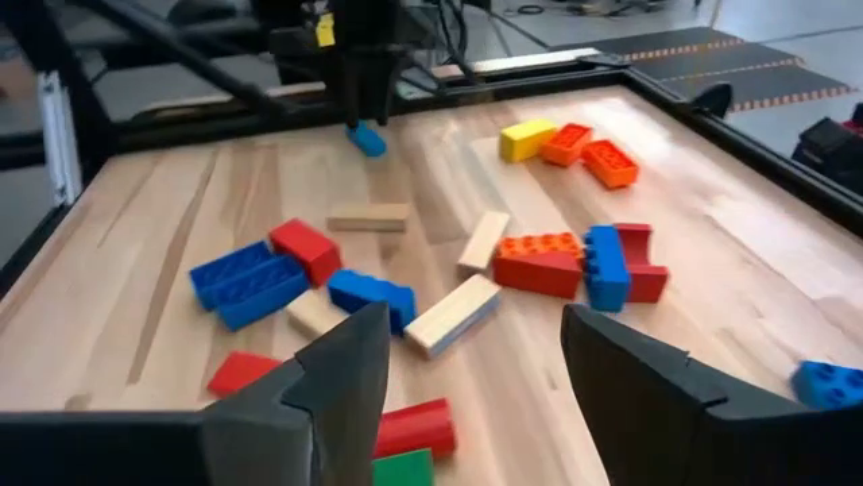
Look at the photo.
[request] Sweeping a vertical line from the image's left edge toward its right, would it reach the small yellow block at (526, 135) before the red block at (298, 240)?
[reply] No.
[request] Does the blue block at (607, 276) fail to be farther from the camera than the small yellow block at (526, 135)?
[reply] Yes.
[request] If you removed whichever of the red block at (298, 240) or the small yellow block at (526, 135) is further right in the image, which would remain?
[reply] The red block.
[request] If the true camera distance of the blue block at (607, 276) were mistakenly recorded as the distance of the small yellow block at (526, 135), would the recorded value for the small yellow block at (526, 135) be too high or too low?
[reply] Too low.
